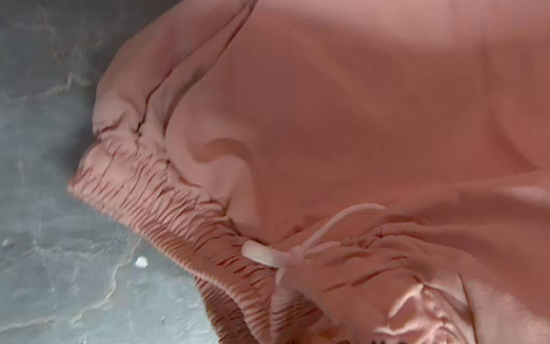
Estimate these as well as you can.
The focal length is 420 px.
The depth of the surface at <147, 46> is 27.9cm.
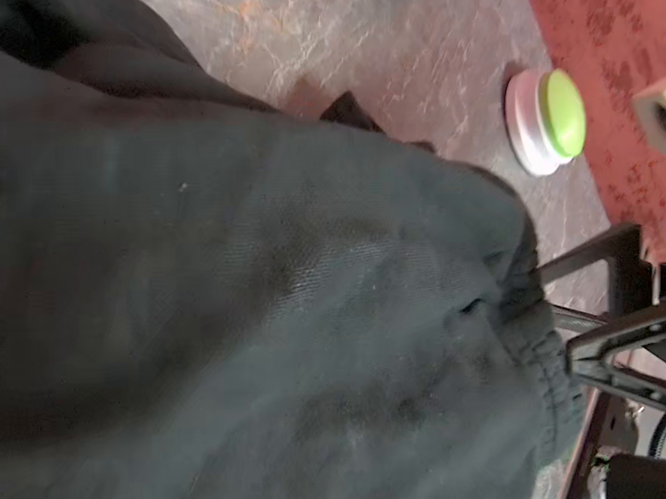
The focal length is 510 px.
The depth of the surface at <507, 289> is 23.6cm.
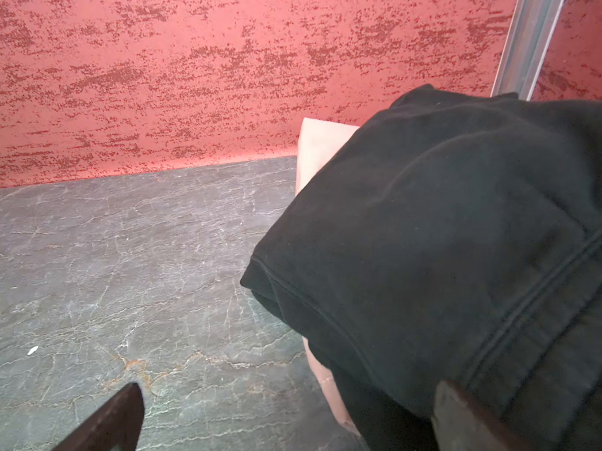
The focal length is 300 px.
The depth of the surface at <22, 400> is 19.8cm.
